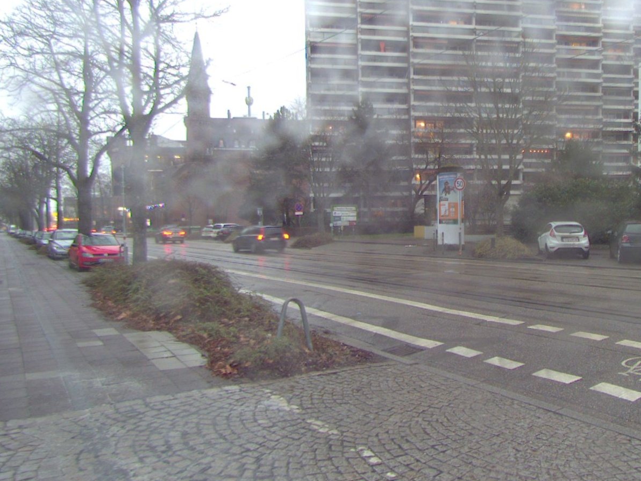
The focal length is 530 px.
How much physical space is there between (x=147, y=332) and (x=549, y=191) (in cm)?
2592

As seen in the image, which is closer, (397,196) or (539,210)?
(539,210)

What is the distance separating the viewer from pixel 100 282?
1322cm

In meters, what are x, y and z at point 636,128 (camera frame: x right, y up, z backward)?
(14.16, 4.85, -22.01)

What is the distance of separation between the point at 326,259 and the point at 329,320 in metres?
12.1

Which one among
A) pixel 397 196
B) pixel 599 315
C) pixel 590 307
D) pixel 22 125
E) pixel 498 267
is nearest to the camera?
pixel 599 315

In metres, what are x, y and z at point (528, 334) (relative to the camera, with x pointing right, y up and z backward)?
(2.83, -1.24, -6.88)

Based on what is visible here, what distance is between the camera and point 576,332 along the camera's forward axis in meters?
6.80

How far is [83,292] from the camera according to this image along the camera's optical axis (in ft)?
41.4

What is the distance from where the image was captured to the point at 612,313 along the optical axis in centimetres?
782

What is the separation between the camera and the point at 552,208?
27.2 metres

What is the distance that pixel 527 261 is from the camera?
17.5 meters

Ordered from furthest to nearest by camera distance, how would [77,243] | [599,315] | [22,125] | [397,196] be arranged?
[397,196] → [22,125] → [77,243] → [599,315]

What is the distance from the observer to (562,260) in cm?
1820

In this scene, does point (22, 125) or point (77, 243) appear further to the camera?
point (22, 125)

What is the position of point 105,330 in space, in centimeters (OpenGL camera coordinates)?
(-301, -122, -805)

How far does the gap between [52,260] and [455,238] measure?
18.4 meters

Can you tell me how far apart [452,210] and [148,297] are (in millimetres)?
19977

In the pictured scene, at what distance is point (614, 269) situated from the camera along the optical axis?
14039mm

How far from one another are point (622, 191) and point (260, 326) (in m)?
25.8

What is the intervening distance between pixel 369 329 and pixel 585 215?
848 inches

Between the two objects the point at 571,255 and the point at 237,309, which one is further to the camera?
the point at 571,255

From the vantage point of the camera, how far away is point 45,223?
44.0 metres
